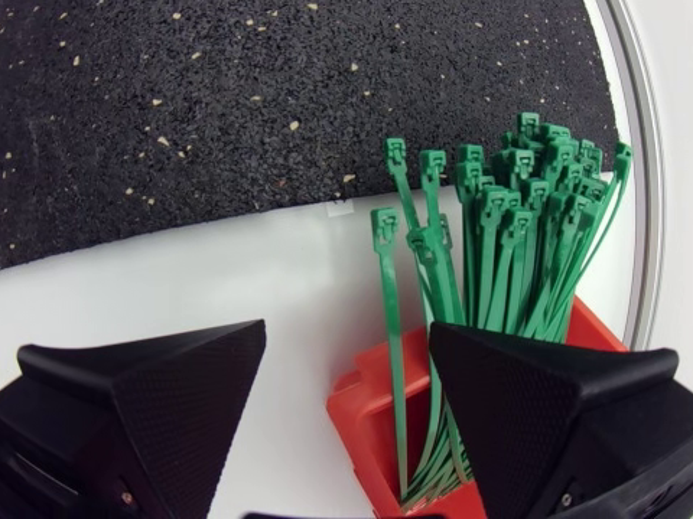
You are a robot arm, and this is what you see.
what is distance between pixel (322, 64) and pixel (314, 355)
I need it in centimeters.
~16.1 cm
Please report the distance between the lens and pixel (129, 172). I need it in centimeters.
About 12.8 cm.
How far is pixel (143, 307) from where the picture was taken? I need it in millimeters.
About 149 mm.
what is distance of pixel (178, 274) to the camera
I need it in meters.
Pixel (178, 274) sits about 0.153 m away.
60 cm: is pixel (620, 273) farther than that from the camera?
no
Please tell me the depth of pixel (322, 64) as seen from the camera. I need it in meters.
I'd estimate 0.146 m.
